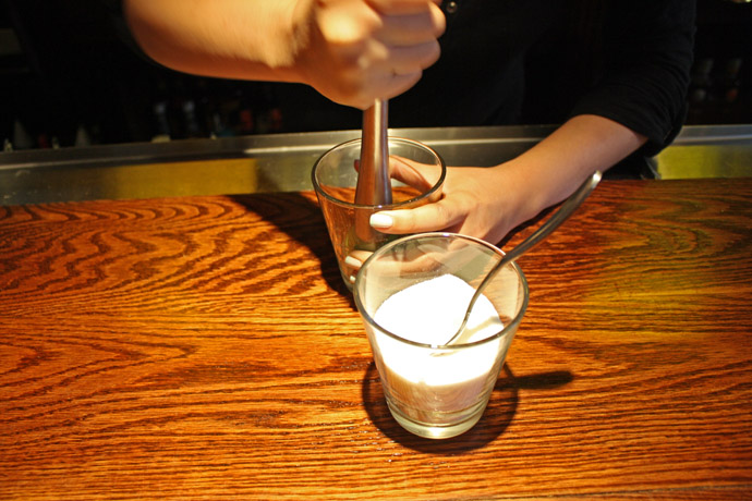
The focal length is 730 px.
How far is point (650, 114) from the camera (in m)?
0.628
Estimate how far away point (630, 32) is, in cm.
67.7
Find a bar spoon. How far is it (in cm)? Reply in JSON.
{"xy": [533, 241], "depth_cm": 38.0}
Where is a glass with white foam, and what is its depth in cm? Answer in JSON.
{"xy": [429, 318], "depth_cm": 40.5}
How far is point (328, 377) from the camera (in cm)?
44.9
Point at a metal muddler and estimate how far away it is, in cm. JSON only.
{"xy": [373, 171], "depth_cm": 47.7}
